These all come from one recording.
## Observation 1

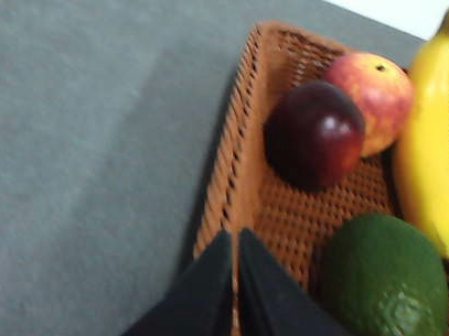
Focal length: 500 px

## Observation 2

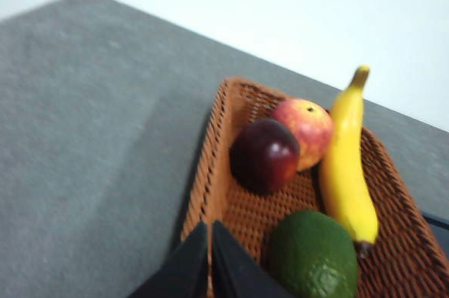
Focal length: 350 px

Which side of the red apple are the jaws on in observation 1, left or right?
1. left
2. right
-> 1
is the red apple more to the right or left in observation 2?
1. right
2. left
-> 1
